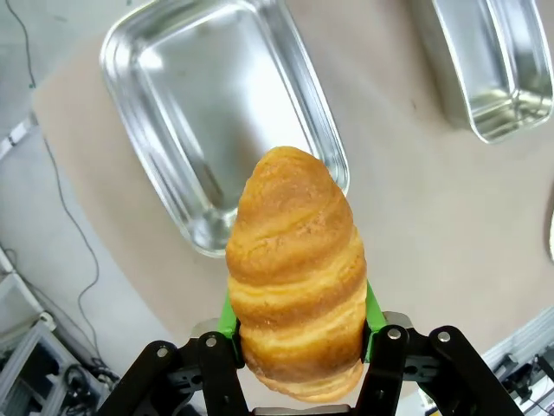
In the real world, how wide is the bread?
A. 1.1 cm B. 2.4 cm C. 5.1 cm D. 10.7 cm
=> C.
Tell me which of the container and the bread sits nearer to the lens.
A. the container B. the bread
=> B.
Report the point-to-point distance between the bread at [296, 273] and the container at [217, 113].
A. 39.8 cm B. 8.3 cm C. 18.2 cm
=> C.
